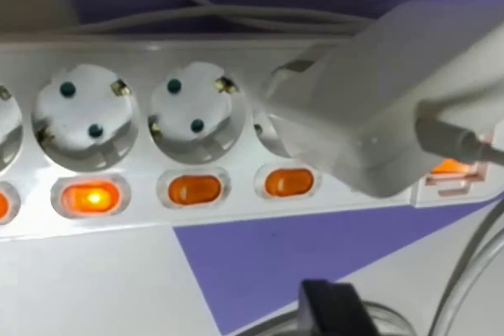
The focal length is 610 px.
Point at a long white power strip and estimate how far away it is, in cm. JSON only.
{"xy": [82, 136], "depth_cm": 24.3}
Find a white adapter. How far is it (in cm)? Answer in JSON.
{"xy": [456, 61], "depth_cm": 17.8}
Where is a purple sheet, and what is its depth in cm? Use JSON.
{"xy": [252, 257], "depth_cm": 31.5}
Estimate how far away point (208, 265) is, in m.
0.309
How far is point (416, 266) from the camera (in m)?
0.352
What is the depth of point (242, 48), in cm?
23.0
